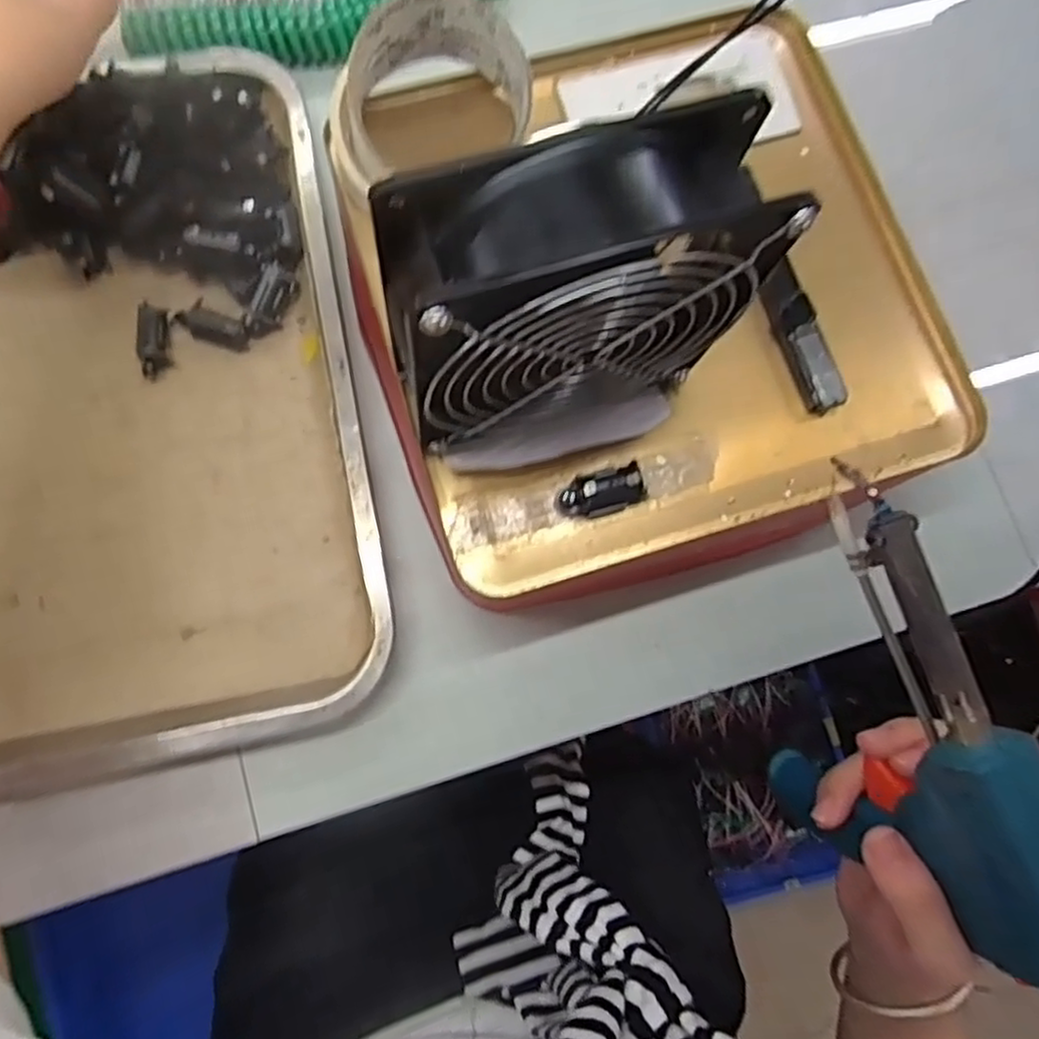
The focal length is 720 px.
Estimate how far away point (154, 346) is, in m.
0.348
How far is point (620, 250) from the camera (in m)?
0.225
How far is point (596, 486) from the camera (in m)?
0.283
